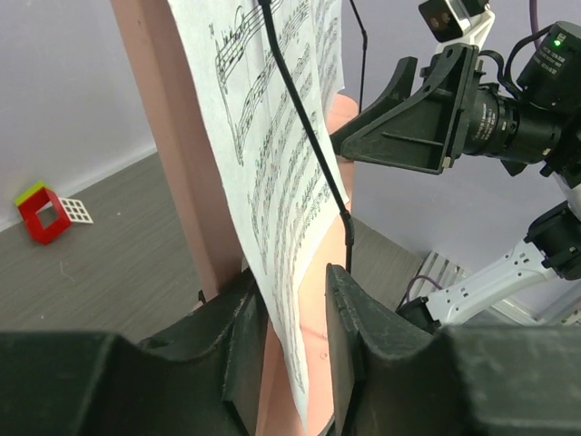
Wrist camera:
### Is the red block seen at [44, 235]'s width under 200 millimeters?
Yes

